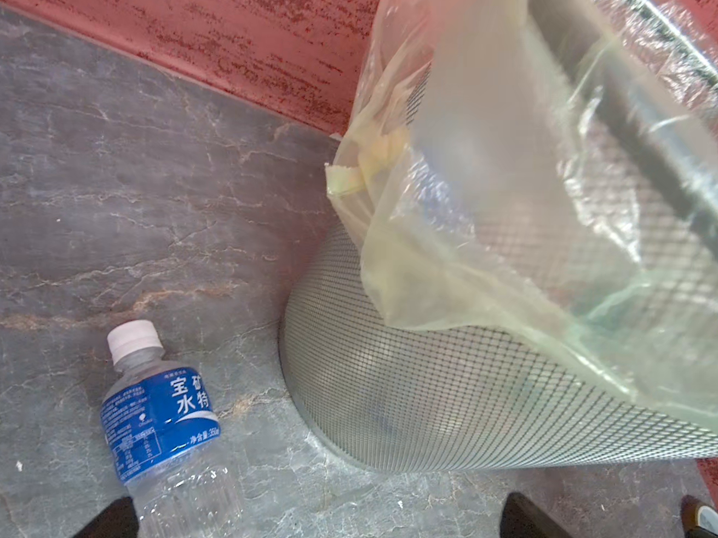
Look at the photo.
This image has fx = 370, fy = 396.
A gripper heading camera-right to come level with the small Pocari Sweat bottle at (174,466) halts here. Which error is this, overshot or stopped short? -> overshot
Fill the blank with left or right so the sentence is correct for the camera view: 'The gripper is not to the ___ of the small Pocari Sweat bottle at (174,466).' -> left
